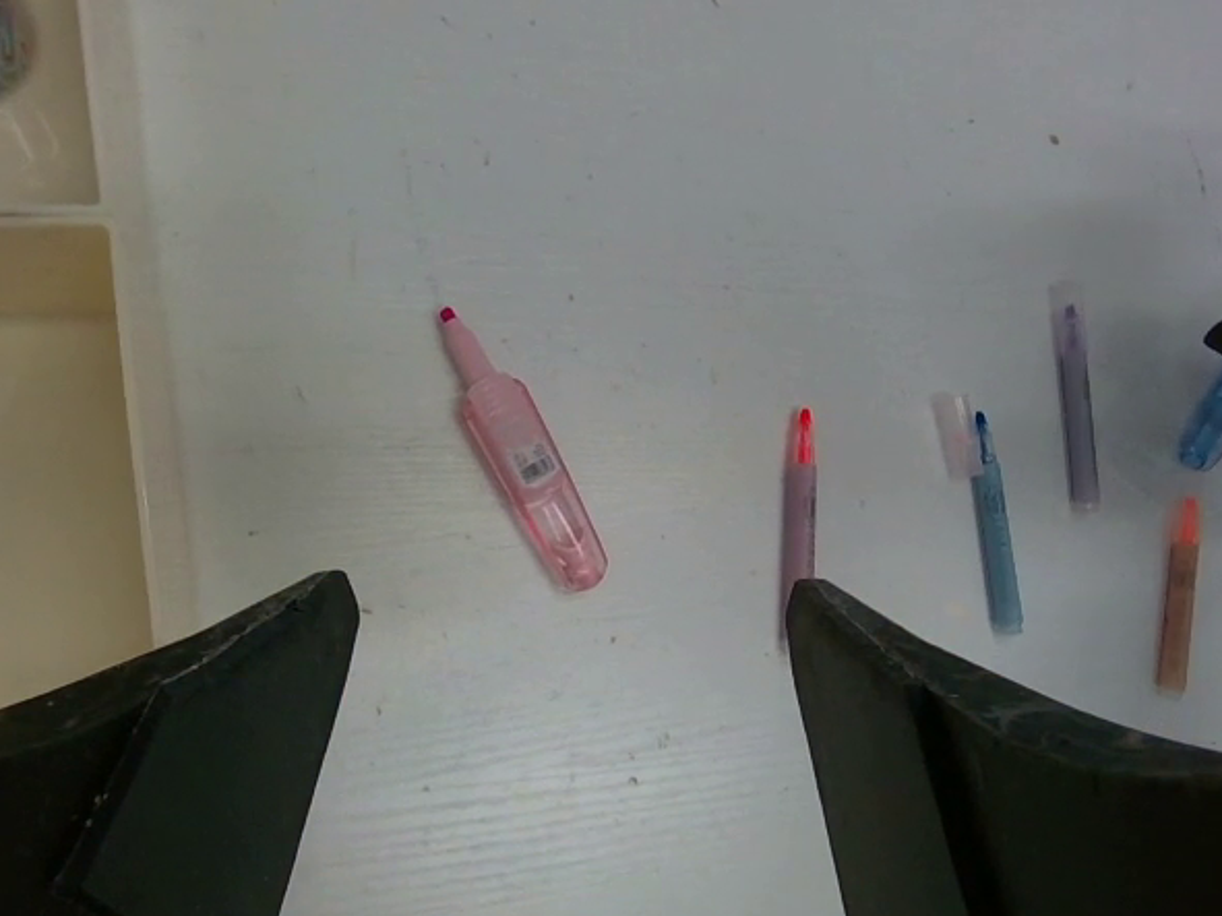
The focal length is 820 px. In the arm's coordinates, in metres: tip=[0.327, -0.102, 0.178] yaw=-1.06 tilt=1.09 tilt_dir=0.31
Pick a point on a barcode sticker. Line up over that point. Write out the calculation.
Barcode sticker: at (536, 464)
Spot straight below the gripper: (430, 617)
Gap right in the picture ≈ 0.035 m
Gap up in the picture ≈ 0.057 m
Picture right, in the arm's axes = (cos(yaw), sin(yaw)) = (cos(-1.06), sin(-1.06)) = (0.489, -0.872)
Picture up, in the arm's axes = (-sin(yaw), cos(yaw)) = (0.872, 0.489)
Move = gap right × picture right + gap up × picture up = 0.035 × (0.489, -0.872) + 0.057 × (0.872, 0.489) = (0.067, -0.003) m
Goal = tip + move = (0.327, -0.102) + (0.067, -0.003) = (0.394, -0.105) m
Length of the move = √(0.067² + (-0.003)²) = 0.067 m
Lined up before the move (within 0.02 m)? 0.067 ≥ 0.02, so no
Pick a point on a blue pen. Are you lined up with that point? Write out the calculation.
Blue pen: at (991, 505)
Spot straight below the gripper: (430, 617)
Gap right in the picture ≈ 0.257 m
Gap up in the picture ≈ 0.054 m
Picture right, in the arm's axes = (cos(yaw), sin(yaw)) = (cos(-1.06), sin(-1.06)) = (0.489, -0.872)
Picture up, in the arm's axes = (-sin(yaw), cos(yaw)) = (0.872, 0.489)
Move = gap right × picture right + gap up × picture up = 0.257 × (0.489, -0.872) + 0.054 × (0.872, 0.489) = (0.173, -0.198) m
Goal = tip + move = (0.327, -0.102) + (0.173, -0.198) = (0.500, -0.300) m
Length of the move = √(0.173² + (-0.198)²) = 0.263 m
Lined up (within 0.02 m)? 0.263 ≥ 0.02, so no
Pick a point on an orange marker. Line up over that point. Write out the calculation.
Orange marker: at (1183, 557)
Spot straight below the gripper: (430, 617)
Gap right in the picture ≈ 0.387 m
Gap up in the picture ≈ 0.034 m
Picture right, in the arm's axes = (cos(yaw), sin(yaw)) = (cos(-1.06), sin(-1.06)) = (0.489, -0.872)
Picture up, in the arm's axes = (-sin(yaw), cos(yaw)) = (0.872, 0.489)
Move = gap right × picture right + gap up × picture up = 0.387 × (0.489, -0.872) + 0.034 × (0.872, 0.489) = (0.219, -0.321) m
Goal = tip + move = (0.327, -0.102) + (0.219, -0.321) = (0.546, -0.423) m
Length of the move = √(0.219² + (-0.321)²) = 0.389 m
Lined up before the move (within 0.02 m)? 0.389 ≥ 0.02, so no
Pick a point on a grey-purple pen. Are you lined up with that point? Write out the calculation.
Grey-purple pen: at (1063, 294)
Spot straight below the gripper: (430, 617)
Gap right in the picture ≈ 0.317 m
Gap up in the picture ≈ 0.169 m
Picture right, in the arm's axes = (cos(yaw), sin(yaw)) = (cos(-1.06), sin(-1.06)) = (0.489, -0.872)
Picture up, in the arm's axes = (-sin(yaw), cos(yaw)) = (0.872, 0.489)
Move = gap right × picture right + gap up × picture up = 0.317 × (0.489, -0.872) + 0.169 × (0.872, 0.489) = (0.302, -0.194) m
Goal = tip + move = (0.327, -0.102) + (0.302, -0.194) = (0.629, -0.296) m
Length of the move = √(0.302² + (-0.194)²) = 0.359 m
Lined up (within 0.02 m)? 0.359 ≥ 0.02, so no
